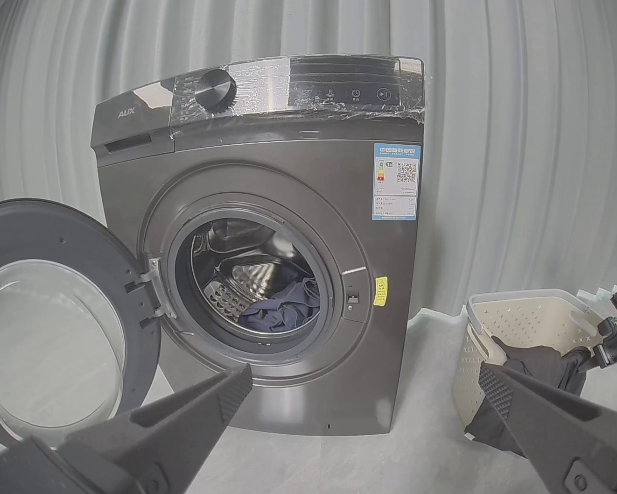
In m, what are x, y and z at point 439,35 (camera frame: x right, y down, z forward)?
(0.435, -0.786, 0.617)

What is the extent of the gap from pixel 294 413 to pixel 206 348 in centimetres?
26.2

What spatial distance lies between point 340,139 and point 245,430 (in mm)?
773

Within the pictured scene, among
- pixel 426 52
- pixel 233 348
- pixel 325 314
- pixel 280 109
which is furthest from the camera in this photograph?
pixel 426 52

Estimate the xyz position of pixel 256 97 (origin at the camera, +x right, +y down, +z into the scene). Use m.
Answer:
(-0.078, -0.204, 0.307)

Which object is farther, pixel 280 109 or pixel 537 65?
pixel 537 65

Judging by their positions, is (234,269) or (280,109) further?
(234,269)

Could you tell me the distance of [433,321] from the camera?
97.8cm

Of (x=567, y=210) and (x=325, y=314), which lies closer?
(x=325, y=314)

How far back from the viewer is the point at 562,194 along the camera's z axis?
0.714 meters

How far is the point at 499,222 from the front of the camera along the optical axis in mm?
803

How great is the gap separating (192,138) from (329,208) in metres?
0.239

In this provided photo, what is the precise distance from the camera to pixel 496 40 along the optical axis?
0.547 meters

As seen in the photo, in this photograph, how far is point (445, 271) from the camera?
93.7cm

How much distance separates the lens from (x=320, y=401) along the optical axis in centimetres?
50.3

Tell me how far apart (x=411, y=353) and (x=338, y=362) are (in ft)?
1.732

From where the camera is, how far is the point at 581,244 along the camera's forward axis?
750 mm

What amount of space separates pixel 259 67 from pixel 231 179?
171mm

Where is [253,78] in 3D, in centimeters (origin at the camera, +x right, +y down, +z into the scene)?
(-8.7, -23.5, 30.4)

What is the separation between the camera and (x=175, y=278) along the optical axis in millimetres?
450

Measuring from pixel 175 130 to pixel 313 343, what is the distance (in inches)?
17.11

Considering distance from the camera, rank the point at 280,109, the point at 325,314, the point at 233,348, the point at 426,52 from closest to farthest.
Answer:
the point at 280,109, the point at 325,314, the point at 233,348, the point at 426,52

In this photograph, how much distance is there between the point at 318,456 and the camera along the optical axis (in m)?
0.516
